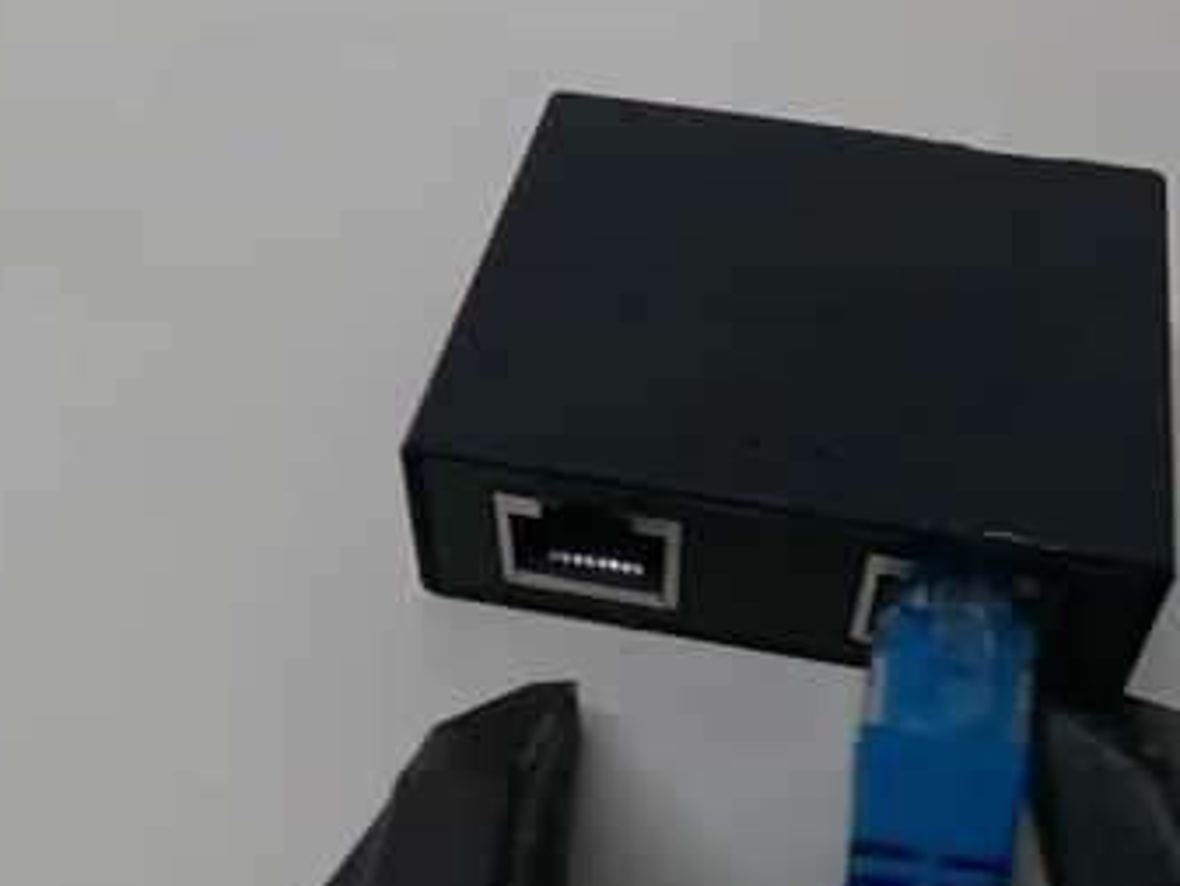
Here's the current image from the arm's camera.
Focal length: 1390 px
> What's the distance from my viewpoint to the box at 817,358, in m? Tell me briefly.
The box at 817,358 appears at a camera distance of 0.094 metres.
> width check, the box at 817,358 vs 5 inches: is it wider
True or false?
false
